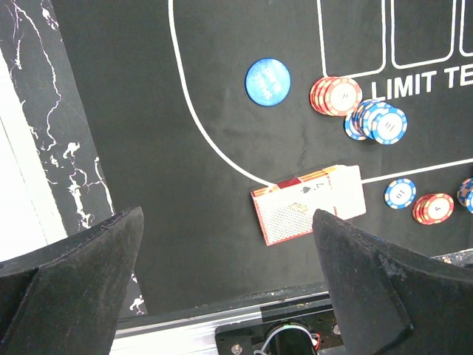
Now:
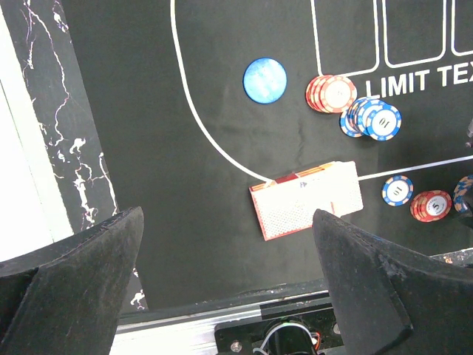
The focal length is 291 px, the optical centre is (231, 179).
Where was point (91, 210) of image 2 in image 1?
[87, 216]
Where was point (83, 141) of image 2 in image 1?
[77, 145]
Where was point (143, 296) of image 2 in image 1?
[142, 301]
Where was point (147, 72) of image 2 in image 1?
[144, 73]
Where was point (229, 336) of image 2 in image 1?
[230, 339]
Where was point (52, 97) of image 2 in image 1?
[43, 100]
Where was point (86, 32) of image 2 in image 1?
[77, 29]
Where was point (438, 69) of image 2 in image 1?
[445, 70]
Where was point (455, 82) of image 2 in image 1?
[462, 83]
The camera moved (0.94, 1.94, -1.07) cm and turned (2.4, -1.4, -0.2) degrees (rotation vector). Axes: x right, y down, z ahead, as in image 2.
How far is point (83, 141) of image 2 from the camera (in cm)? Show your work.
In image 1: (77, 145)
Lens distortion: small
Without the rotation = (77, 145) rotated by (-2.4, 1.4, 0.2) degrees = (87, 157)
Parallax in y = 157 - 141 = 16 px
Pixels from centre = 157 - 179 = -22 px
Depth = (focal length × move down - pixels from centre × move ahead) / parallax = (291 × 1.94 - (-22) × (-1.07)) / 16 = (564.54 - 23.54) / 16 = 541 / 16 = 33.8 cm
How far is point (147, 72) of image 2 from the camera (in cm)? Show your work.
In image 1: (144, 73)
Lens distortion: small
Without the rotation = (144, 73) rotated by (-2.4, 1.4, 0.2) degrees = (153, 87)
Parallax in y = 87 - 72 = 15 px
Pixels from centre = 87 - 179 = -92 px
Depth = (focal length × move down - pixels from centre × move ahead) / parallax = (291 × 1.94 - (-92) × (-1.07)) / 15 = (564.54 - 98.44) / 15 = 466.1 / 15 = 31.1 cm
